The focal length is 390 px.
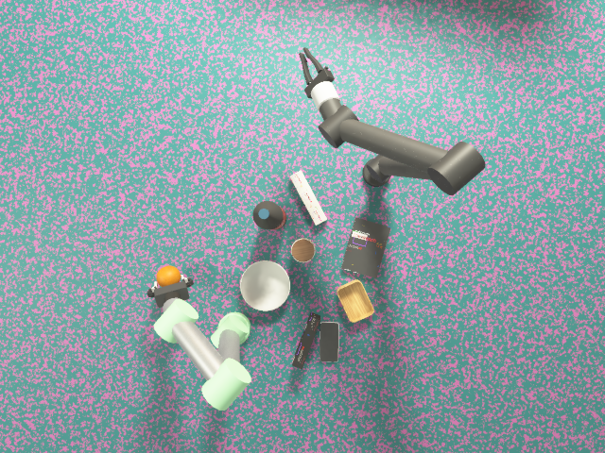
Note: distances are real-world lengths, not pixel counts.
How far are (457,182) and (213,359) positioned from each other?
0.751 meters

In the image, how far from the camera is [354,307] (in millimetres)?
1415

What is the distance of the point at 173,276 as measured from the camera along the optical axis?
1326 millimetres

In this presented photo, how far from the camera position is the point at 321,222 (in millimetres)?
1390

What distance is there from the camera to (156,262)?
1443mm

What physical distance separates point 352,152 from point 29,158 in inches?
47.38

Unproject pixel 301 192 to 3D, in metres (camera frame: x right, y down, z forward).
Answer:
(-0.005, -0.120, 1.394)

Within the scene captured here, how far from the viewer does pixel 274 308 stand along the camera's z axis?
4.512 ft

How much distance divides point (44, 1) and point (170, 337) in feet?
4.444

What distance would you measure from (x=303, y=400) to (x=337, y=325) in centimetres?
30.3

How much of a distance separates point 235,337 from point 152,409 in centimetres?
49.6

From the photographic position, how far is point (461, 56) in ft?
4.662

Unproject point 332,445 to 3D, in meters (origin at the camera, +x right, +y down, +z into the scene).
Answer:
(0.108, 0.794, 1.412)

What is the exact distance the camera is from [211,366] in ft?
3.374

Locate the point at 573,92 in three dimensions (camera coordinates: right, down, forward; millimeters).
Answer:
(975, -482, 1407)

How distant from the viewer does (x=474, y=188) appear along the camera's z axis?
4.633 feet

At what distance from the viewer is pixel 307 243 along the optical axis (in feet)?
4.298

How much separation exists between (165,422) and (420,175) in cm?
125.2
